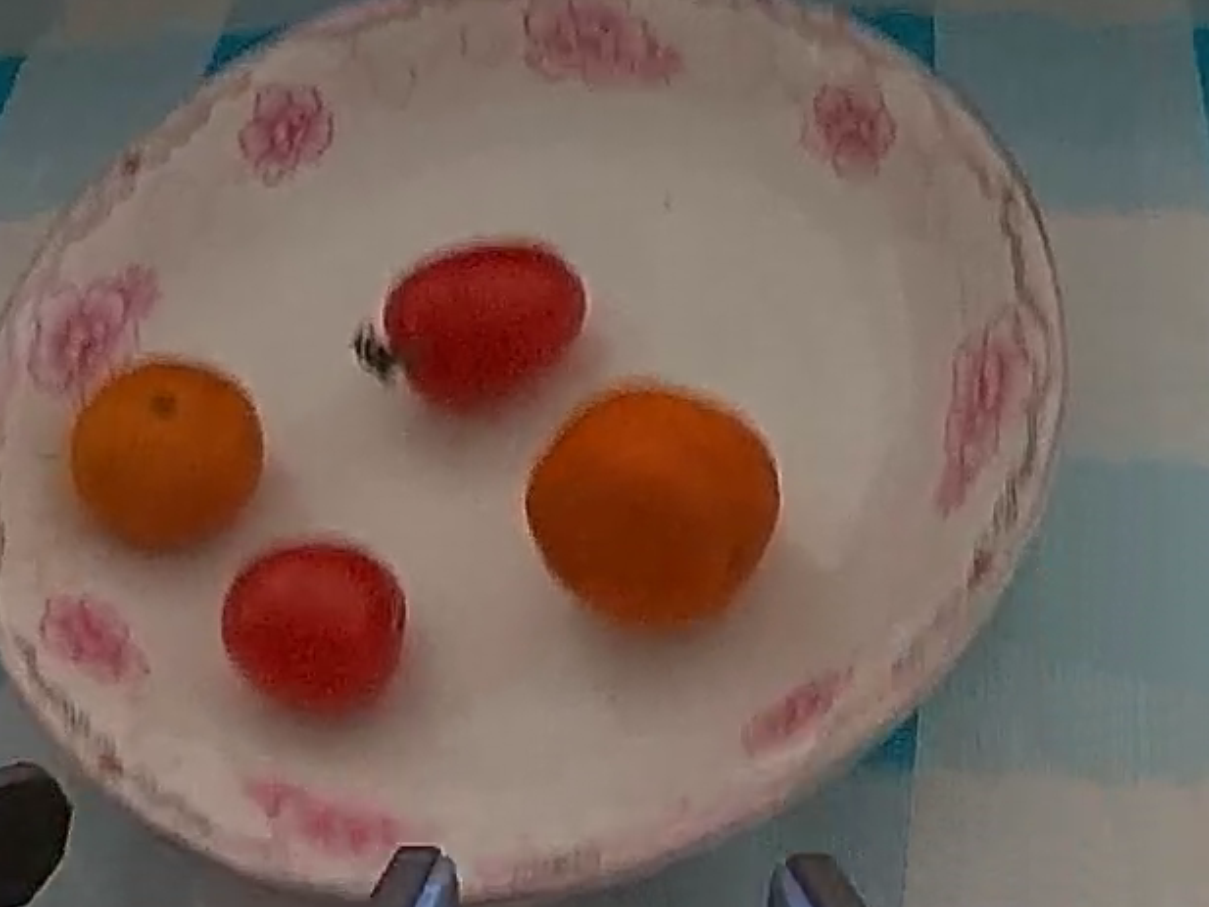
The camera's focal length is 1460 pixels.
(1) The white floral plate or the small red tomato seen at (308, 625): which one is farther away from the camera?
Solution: The white floral plate.
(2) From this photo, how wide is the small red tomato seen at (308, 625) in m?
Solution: About 0.029 metres.
